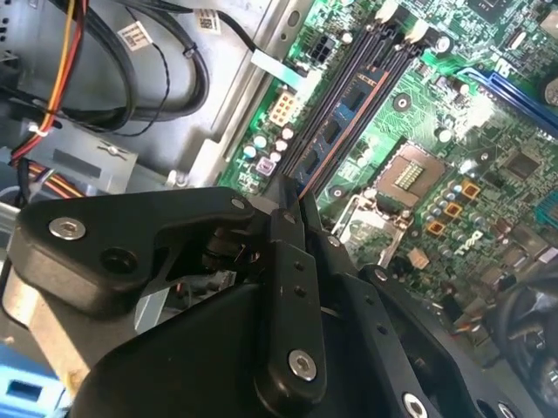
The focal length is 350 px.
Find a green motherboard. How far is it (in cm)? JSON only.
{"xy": [440, 195], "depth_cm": 25.5}
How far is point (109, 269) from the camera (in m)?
0.068
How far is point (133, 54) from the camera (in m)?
0.216
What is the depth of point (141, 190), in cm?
22.8
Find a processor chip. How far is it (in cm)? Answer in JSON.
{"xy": [413, 170], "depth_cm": 24.5}
